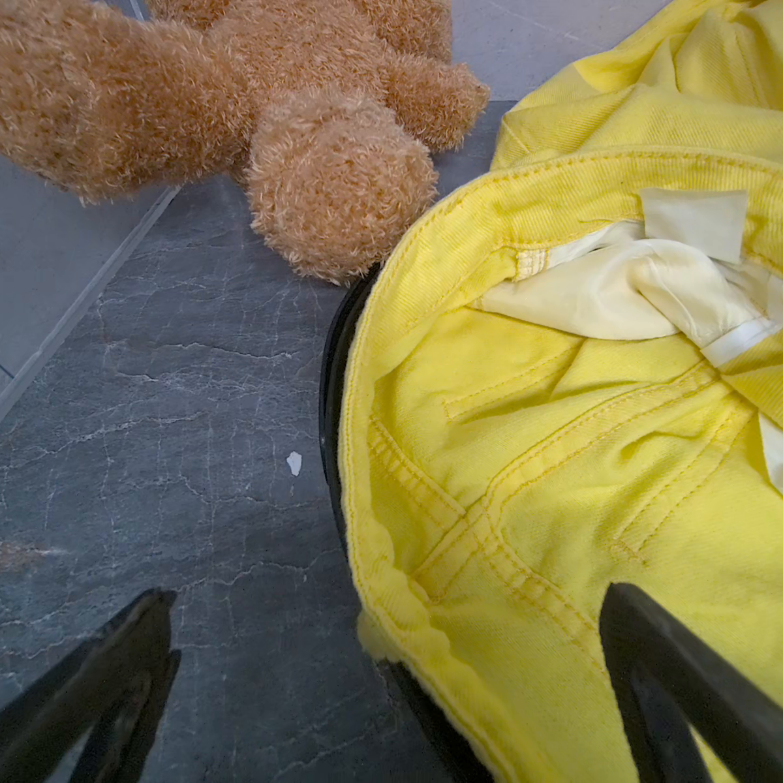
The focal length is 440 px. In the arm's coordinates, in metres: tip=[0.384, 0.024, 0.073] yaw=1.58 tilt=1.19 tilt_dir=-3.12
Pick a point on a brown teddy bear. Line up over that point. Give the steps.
Brown teddy bear: at (237, 102)
Going straight down, the gripper lands at: (400, 673)
Offset right in the image ≈ -0.078 m
Offset up in the image ≈ 0.229 m
Image right, in the arm's axes = (cos(yaw), sin(yaw)) = (cos(1.58), sin(1.58)) = (-0.009, 1.000)
Image up, in the arm's axes = (-sin(yaw), cos(yaw)) = (-1.000, -0.009)
Move = offset right · image right + offset up · image up = -0.078 · (-0.009, 1.000) + 0.229 · (-1.000, -0.009) = (-0.228, -0.080) m
Goal = tip + move = (0.384, 0.024) + (-0.228, -0.080) = (0.156, -0.056) m
Distance to move = √((-0.228)² + (-0.080)²) = 0.242 m
Lined up to begin with (within 0.02 m)? 0.242 ≥ 0.02, so no
